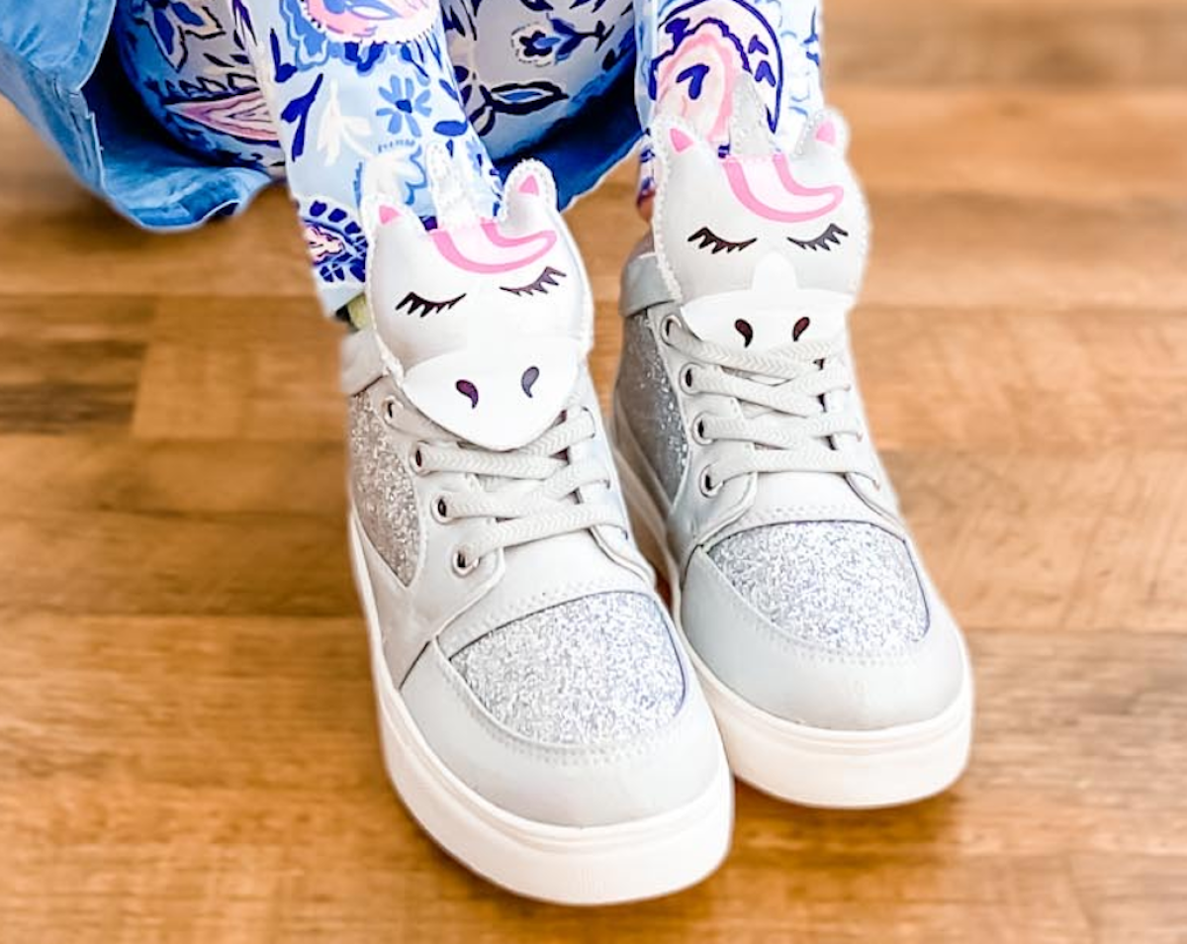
Edge to edge, the white rubber sole located at (541, 843) spans 0.074 m.
The span of the white sneaker located at (515, 572) from edge to edge is 0.061 m.
The photo places the white sneaker located at (515, 572) at a depth of 0.518 m.
The real width of the sneaker tongue located at (482, 311) is roughly 0.055 m.
